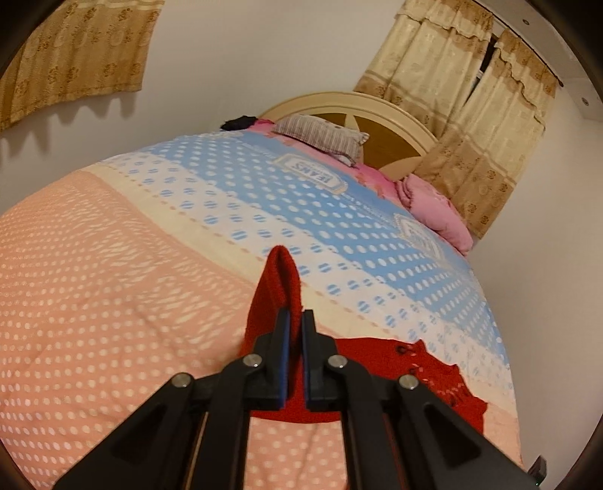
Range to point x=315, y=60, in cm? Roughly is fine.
128
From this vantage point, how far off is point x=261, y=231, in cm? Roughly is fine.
48
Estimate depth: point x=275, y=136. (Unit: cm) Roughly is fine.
122
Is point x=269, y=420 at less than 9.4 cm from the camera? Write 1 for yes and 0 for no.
0
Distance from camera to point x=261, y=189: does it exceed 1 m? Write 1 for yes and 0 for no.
0
